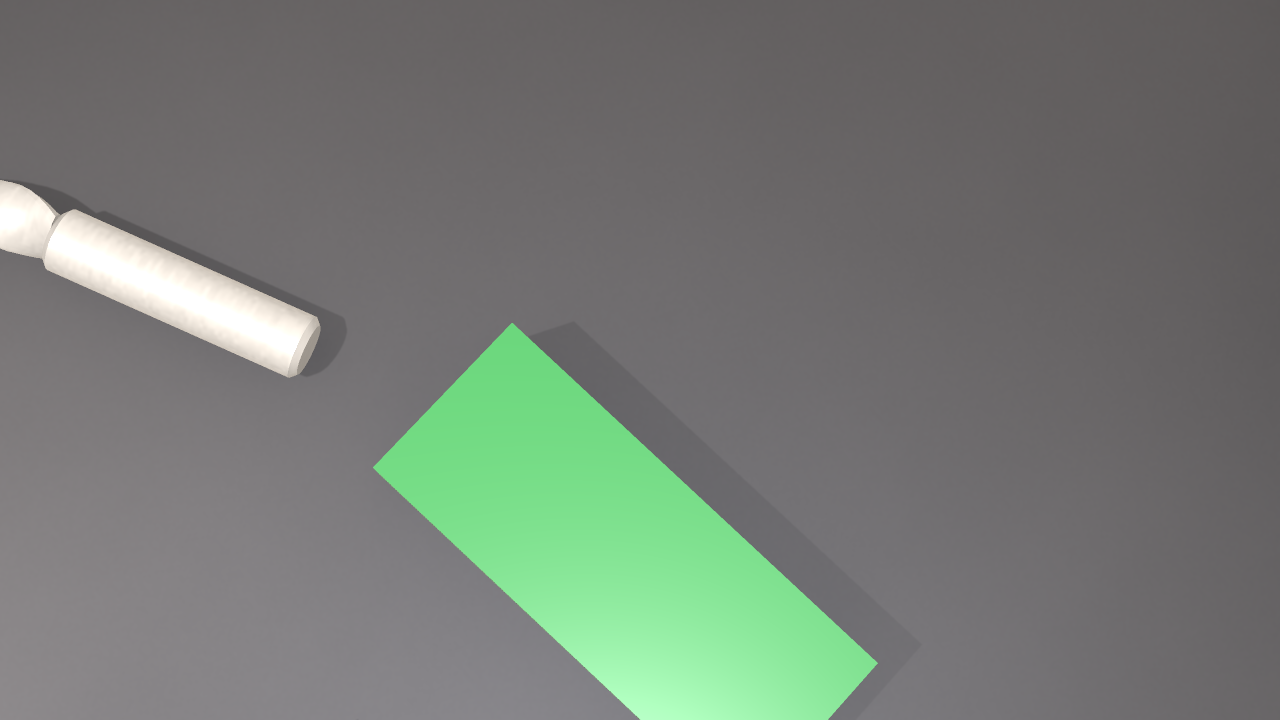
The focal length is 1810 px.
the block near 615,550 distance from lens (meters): 0.233
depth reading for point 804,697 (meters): 0.232
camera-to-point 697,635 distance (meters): 0.232
